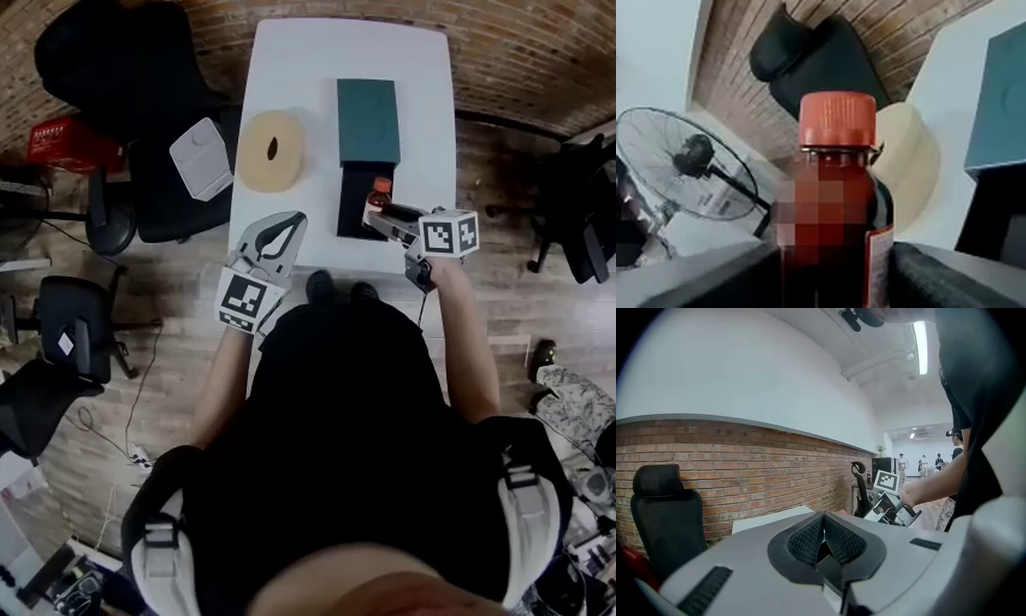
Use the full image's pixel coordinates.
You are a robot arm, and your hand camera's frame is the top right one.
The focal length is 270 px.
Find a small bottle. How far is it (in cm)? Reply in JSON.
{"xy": [833, 237], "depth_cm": 8.7}
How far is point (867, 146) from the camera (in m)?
0.10
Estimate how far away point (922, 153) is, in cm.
39.0
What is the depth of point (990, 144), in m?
0.27
